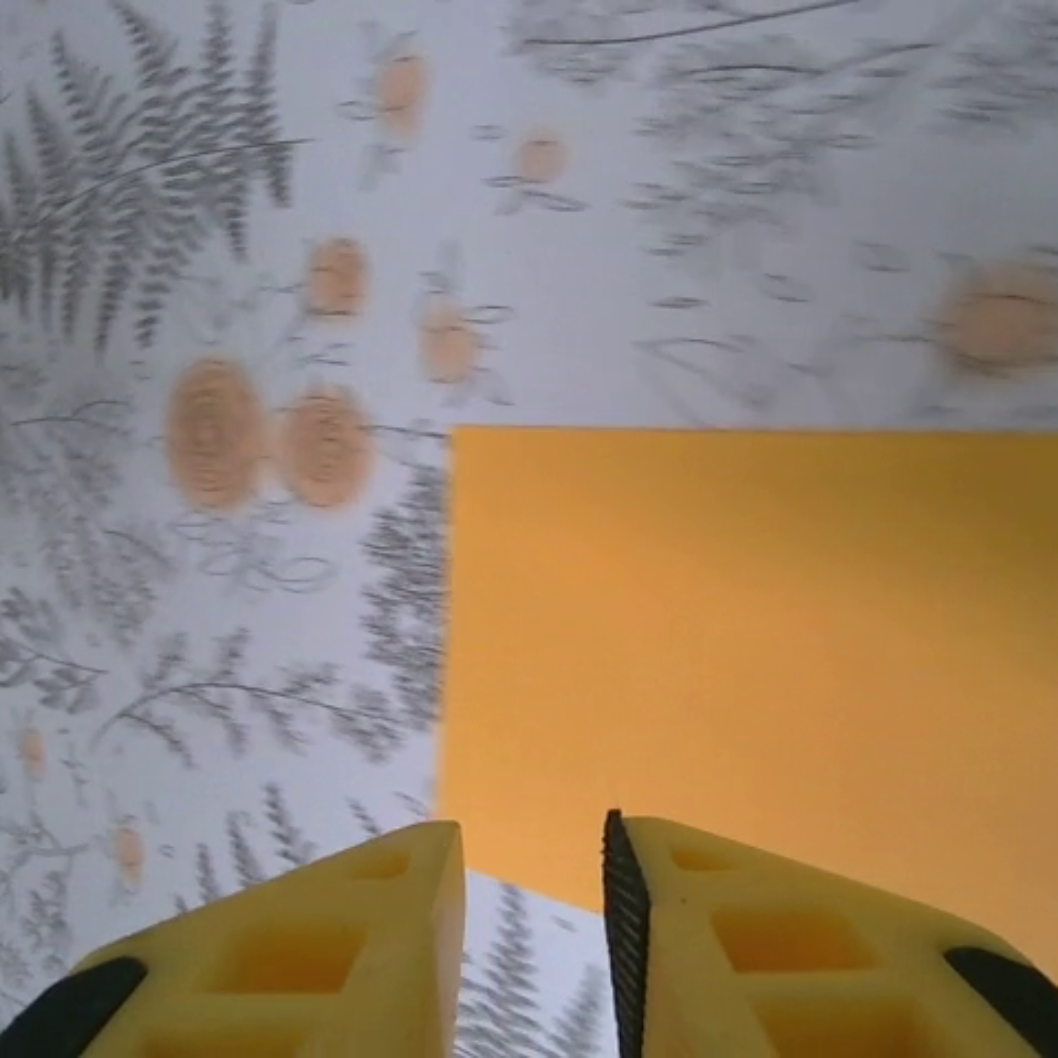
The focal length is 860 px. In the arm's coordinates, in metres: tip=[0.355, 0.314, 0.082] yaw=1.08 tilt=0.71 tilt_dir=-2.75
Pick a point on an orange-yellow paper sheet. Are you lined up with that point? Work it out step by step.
Orange-yellow paper sheet: pixel (922, 666)
Spot straight below the gripper: (754, 723)
Offset right in the picture ≈ 0.027 m
Offset up in the picture ≈ 0.012 m
Picture right, in the arm's axes = (cos(yaw), sin(yaw)) = (cos(1.08), sin(1.08)) = (0.471, 0.882)
Picture up, in the arm's axes = (-sin(yaw), cos(yaw)) = (-0.882, 0.471)
Move = offset right * picture right + offset up * picture up = 0.027 * (0.471, 0.882) + 0.012 * (-0.882, 0.471) = (0.002, 0.029) m
Target = tip + move = (0.355, 0.314) + (0.002, 0.029) = (0.357, 0.343) m
Length of the move = sqrt(0.002^2 + 0.029^2) = 0.029 m
Lined up (within 0.02 m)? 0.029 >= 0.02, so no
